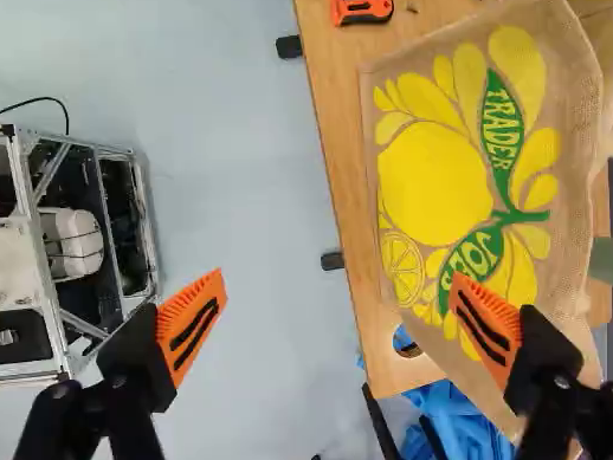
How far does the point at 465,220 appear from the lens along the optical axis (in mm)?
333

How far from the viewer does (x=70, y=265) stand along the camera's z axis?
709 mm

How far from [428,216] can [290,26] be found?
1.089m

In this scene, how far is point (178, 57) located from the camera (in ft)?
3.527

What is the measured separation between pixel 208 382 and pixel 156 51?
52.67 inches

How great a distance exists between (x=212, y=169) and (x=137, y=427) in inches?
44.99

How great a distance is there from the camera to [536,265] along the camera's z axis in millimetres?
255

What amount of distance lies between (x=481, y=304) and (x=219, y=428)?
5.018ft

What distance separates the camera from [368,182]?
1.611 feet

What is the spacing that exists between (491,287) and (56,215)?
0.865 m

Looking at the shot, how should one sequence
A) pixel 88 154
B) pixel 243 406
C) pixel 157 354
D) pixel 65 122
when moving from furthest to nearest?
pixel 243 406 → pixel 65 122 → pixel 88 154 → pixel 157 354

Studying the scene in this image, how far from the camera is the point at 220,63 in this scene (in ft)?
3.592

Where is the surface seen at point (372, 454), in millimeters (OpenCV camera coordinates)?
(333, 1135, 1423)

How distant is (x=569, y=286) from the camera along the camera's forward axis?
22.8 cm

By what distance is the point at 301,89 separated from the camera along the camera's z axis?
3.734 ft

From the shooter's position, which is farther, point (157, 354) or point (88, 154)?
point (88, 154)

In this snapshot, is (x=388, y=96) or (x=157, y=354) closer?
(x=157, y=354)

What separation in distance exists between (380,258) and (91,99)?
1.190 m

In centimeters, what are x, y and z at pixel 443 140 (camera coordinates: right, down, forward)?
(17.2, -11.4, 33.6)

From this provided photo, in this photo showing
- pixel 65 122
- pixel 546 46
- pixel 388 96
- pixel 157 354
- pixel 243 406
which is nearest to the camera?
pixel 157 354

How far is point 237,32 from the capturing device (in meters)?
1.083

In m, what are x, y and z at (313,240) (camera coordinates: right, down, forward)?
(0.031, 0.044, 1.237)

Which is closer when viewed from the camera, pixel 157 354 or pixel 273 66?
pixel 157 354
